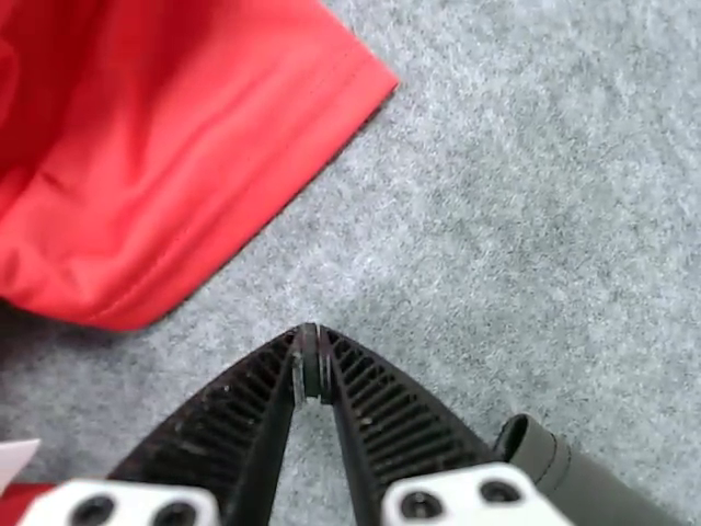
The red shirt at pixel (x=165, y=155) sits 14.4 cm from the camera.
The spot at (x=447, y=44) sits 16.9 cm from the camera.
The spot at (x=66, y=429) sits 14.3 cm from the camera.
